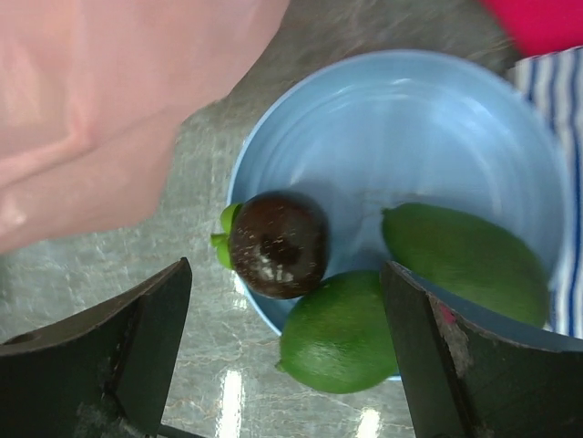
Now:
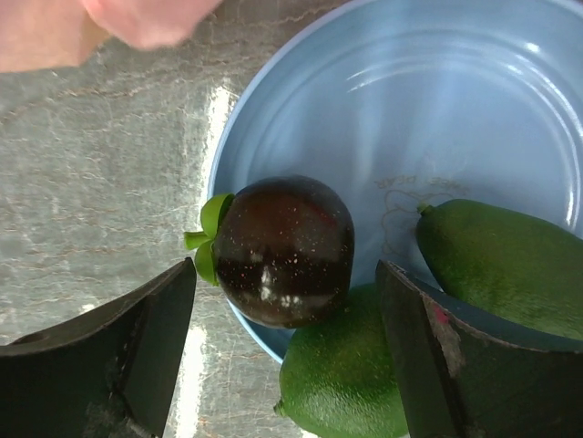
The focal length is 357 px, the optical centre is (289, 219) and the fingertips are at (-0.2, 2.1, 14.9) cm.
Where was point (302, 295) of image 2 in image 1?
[290, 269]
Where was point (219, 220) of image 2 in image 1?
[232, 220]
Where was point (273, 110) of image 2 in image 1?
[275, 143]
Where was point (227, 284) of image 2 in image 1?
[237, 265]
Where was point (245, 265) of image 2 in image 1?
[249, 250]
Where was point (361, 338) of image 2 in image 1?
[338, 304]
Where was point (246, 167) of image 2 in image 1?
[256, 185]
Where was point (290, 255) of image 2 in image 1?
[281, 242]
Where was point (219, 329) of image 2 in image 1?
[239, 320]
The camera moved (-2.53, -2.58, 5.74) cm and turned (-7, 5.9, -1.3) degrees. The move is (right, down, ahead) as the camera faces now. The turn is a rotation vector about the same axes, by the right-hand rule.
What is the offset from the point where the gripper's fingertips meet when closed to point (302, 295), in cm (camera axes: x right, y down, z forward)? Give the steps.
In image 1: (290, 269)
Lens distortion: small
With the camera's turn undone = (290, 269) rotated by (7, -5.9, 1.3) degrees = (253, 225)
Shift in y = 225 - 295 = -70 px
Pixels from centre = 225 - 219 = 6 px
Depth = (focal length * move down - pixels from centre * move ahead) / shift = (357 * (-2.58) - 6 * 5.74) / (-70) = (-921.06 - 34.44) / (-70) = -955.5 / (-70) = 13.7 cm
Right of the camera = (x - centre x) * depth / focal length = (302 - 289) * 13.7 / 357 = 0.5 cm
Down from the camera = (y - centre y) * depth / focal length = (295 - 219) * 13.7 / 357 = 2.9 cm
From the fingertips = (right, down, depth) - fingertips = (0.5, 2.9, 13.7) - (-0.2, 2.1, 14.9) = (0.7, 0.8, -1.2) cm
Between the fingers? yes
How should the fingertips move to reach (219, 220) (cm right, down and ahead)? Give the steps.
In image 1: (232, 220)
Lens distortion: small
With the camera's turn undone = (232, 220) rotated by (7, -5.9, 1.3) degrees = (193, 174)
Shift in y = 174 - 220 = -46 px
Pixels from centre = 174 - 219 = -45 px
Depth = (focal length * move down - pixels from centre * move ahead) / shift = (357 * (-2.58) - (-45) * 5.74) / (-46) = (-921.06 - (-258.3)) / (-46) = -662.76 / (-46) = 14.4 cm
Right of the camera = (x - centre x) * depth / focal length = (219 - 289) * 14.4 / 357 = -2.8 cm
Down from the camera = (y - centre y) * depth / focal length = (220 - 219) * 14.4 / 357 = 0.0 cm
From the fingertips = (right, down, depth) - fingertips = (-2.8, 0.0, 14.4) - (-0.2, 2.1, 14.9) = (-2.6, -2.1, -0.5) cm
Between the fingers? maybe
